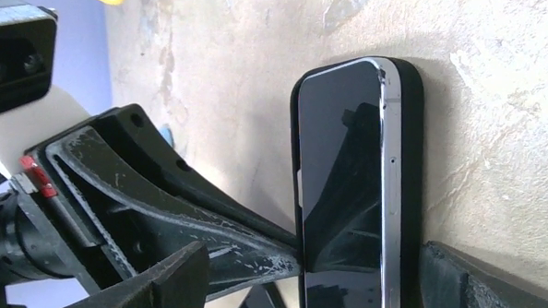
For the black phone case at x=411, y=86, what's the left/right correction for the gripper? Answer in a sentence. I need to move sideways to line up with the black phone case at x=411, y=86, and the move is 3.4 cm to the right.
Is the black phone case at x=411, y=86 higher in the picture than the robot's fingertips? Yes.
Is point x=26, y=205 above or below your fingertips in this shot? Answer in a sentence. Point x=26, y=205 appears above the fingertips in the shot.
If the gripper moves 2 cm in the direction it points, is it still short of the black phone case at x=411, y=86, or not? yes
